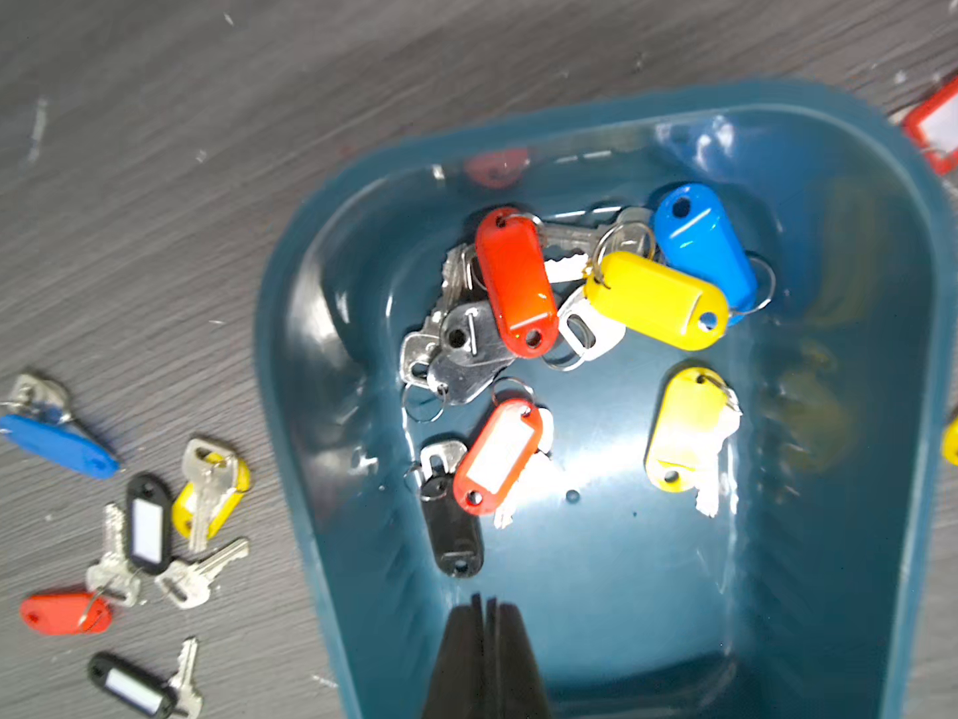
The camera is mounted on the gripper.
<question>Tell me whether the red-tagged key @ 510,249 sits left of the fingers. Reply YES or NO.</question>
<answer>NO.</answer>
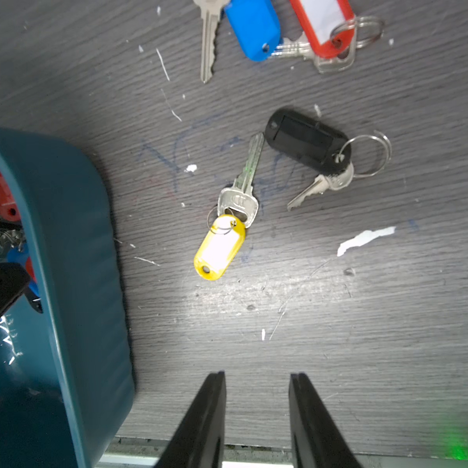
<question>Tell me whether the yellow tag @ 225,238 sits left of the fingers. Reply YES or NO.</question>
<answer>YES.</answer>
